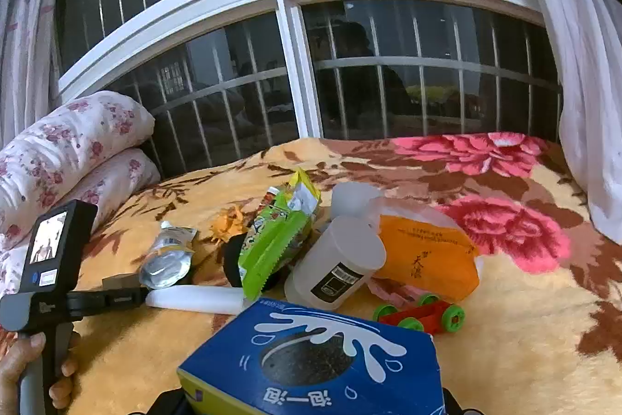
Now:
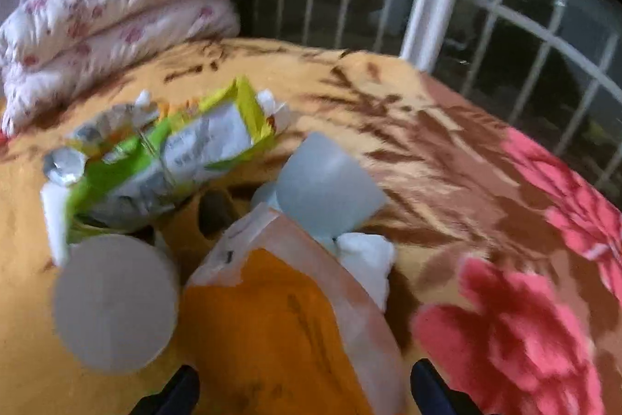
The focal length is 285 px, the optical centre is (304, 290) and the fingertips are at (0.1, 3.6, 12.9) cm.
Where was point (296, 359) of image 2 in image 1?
[422, 243]
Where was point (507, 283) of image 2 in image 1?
[455, 205]
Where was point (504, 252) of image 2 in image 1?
[442, 197]
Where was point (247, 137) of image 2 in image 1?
[314, 198]
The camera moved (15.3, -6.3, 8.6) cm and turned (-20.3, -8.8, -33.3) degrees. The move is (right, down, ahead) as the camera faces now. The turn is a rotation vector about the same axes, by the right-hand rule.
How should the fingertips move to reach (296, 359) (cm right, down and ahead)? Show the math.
In image 1: (422, 243)
Lens distortion: too large to triangulate
Estimated depth ~ 9.7 cm
Right of the camera = (x - centre x) * depth / focal length = (296 - 304) * 9.7 / 285 = -0.3 cm
Down from the camera = (y - centre y) * depth / focal length = (359 - 290) * 9.7 / 285 = 2.3 cm
Offset = (right, down, depth) - fingertips = (-0.3, 2.3, 9.7) - (0.1, 3.6, 12.9) = (-0.4, -1.3, -3.2) cm
Between the fingers? no
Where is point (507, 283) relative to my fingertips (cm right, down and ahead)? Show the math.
In image 1: (455, 205)
Lens distortion: too large to triangulate
Estimated depth ~ 17.2 cm
Right of the camera ~ 15.0 cm
Down from the camera ~ -0.5 cm
Offset = (right, down, depth) - fingertips = (15.0, -0.5, 17.2) - (0.1, 3.6, 12.9) = (14.9, -4.1, 4.3) cm
Between the fingers? no
